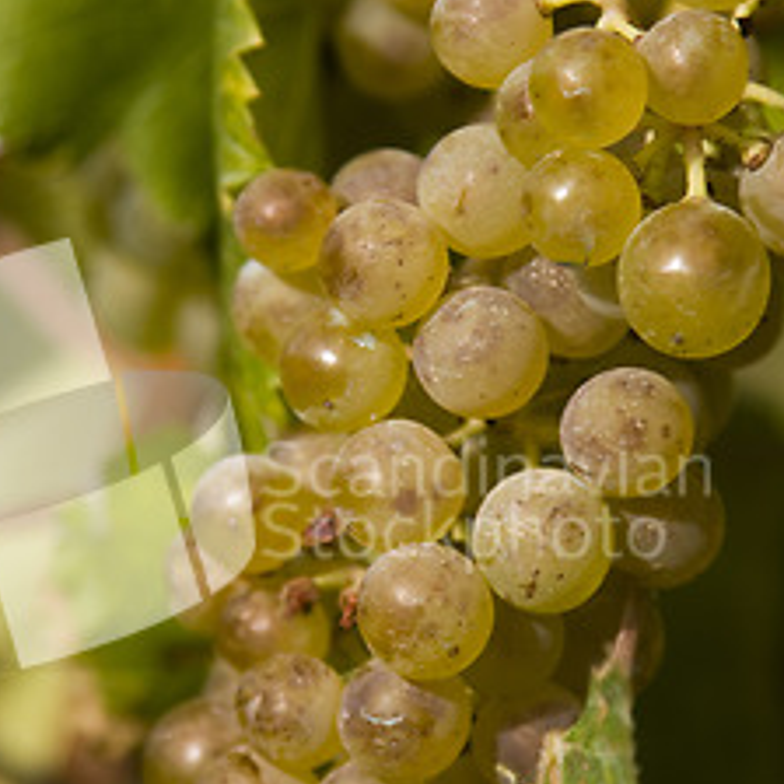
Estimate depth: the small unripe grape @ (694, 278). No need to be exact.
23 cm
